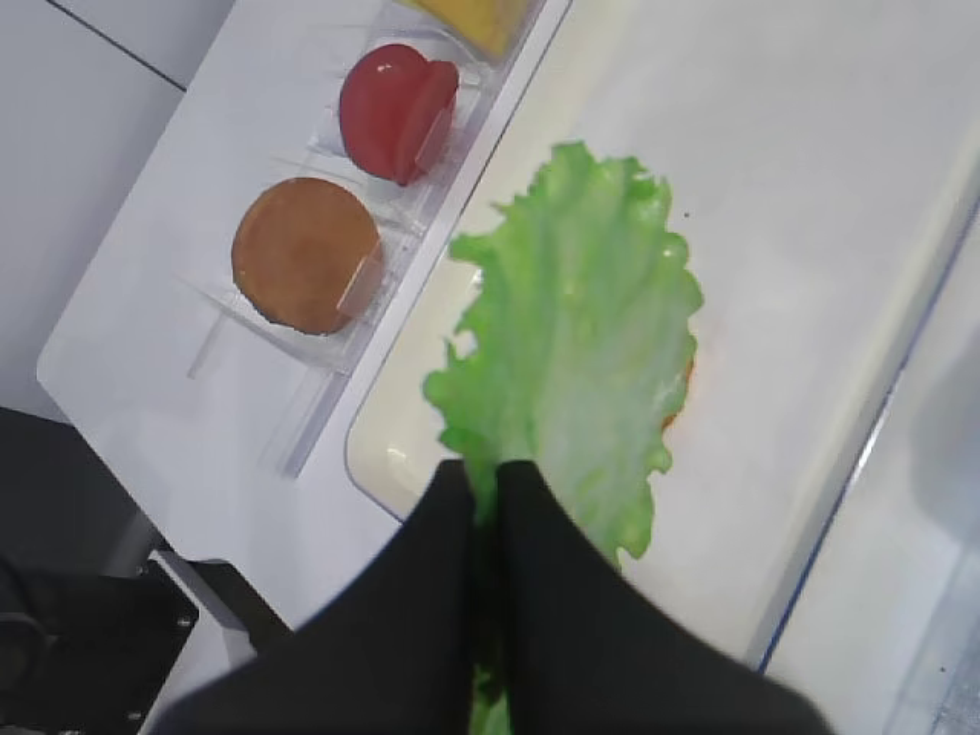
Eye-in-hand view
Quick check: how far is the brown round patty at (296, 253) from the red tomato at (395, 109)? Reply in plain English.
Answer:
Just about 10.5 cm.
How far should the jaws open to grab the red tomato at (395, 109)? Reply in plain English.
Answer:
Roughly 7.2 cm.
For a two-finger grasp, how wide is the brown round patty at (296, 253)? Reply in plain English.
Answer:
9.3 cm or so.
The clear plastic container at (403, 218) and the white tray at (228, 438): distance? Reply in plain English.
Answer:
About 20.5 cm.
